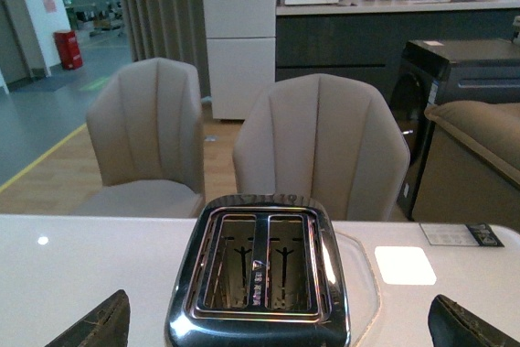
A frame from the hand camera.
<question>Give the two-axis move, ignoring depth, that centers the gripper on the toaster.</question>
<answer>left 0.1 centimeters, down 14.1 centimeters</answer>
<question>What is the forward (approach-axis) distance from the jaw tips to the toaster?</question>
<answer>13.4 centimeters</answer>
